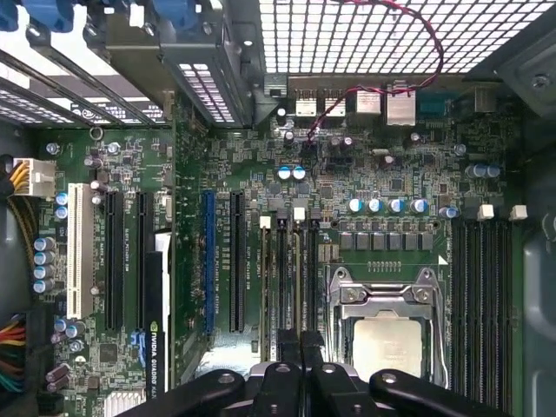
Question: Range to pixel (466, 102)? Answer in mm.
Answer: 210 millimetres

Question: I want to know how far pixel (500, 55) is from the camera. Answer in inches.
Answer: 6.6 inches

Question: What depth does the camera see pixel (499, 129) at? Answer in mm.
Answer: 225 millimetres

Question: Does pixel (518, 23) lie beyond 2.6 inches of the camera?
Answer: yes

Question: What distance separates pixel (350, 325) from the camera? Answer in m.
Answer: 0.220 metres

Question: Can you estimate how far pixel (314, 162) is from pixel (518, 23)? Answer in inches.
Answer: 4.8 inches

